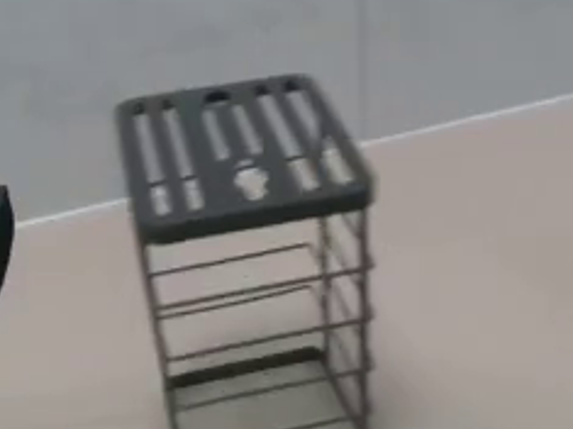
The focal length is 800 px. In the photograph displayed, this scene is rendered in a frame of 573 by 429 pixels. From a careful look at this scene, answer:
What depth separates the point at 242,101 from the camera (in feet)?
1.424

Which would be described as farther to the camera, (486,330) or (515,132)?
(515,132)

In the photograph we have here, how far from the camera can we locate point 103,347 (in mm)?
588

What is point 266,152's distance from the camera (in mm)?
385

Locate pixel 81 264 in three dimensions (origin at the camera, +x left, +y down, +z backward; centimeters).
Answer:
(18.6, 4.7, -71.8)

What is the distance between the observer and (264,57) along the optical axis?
852 millimetres

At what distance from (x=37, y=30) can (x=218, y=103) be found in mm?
385

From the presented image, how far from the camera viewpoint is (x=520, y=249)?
2.245 ft

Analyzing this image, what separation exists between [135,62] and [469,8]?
0.390m

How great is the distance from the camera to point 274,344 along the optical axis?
576 mm

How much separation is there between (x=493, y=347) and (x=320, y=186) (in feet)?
0.856

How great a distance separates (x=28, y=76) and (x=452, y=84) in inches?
19.25

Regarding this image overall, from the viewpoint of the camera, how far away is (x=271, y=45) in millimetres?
851

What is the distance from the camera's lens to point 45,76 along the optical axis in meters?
0.769

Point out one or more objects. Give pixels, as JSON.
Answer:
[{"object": "rack", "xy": [247, 296]}]

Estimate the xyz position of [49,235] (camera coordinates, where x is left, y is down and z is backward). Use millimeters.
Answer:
(234, 22, -782)

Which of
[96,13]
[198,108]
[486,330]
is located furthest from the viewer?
[96,13]
